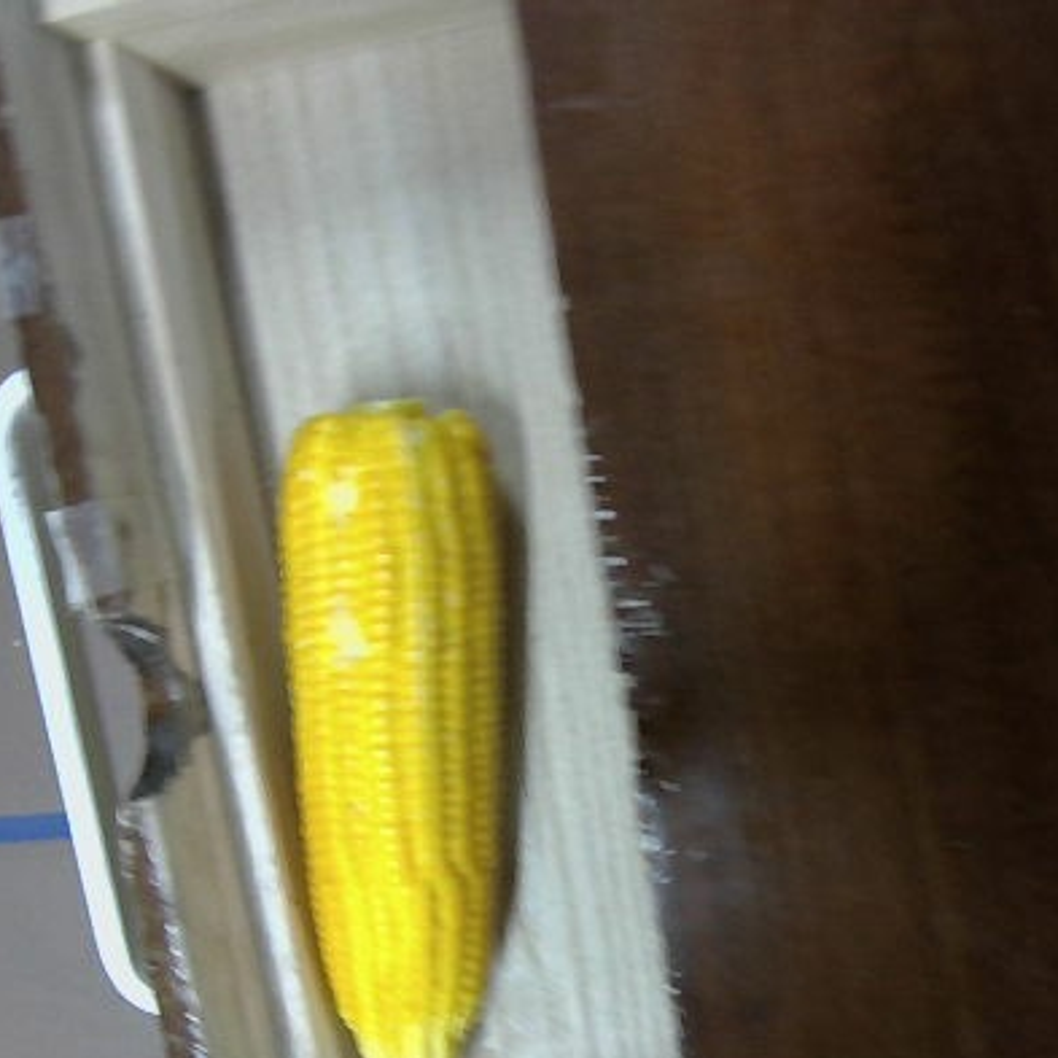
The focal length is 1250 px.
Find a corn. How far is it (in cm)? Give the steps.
Pixel: (391, 545)
Opposite edges: (296, 773), (498, 762)
Size in pixels = √((498 - 296)² + (773 - 762)²) = 202 px
Actual size ≈ 4.7 cm
Depth = focal length · actual size / size in pixels = 1250 · 4.7 / 202 = 29.1 cm
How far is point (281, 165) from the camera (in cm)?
31.2
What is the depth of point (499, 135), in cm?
30.8
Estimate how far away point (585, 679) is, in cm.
31.5
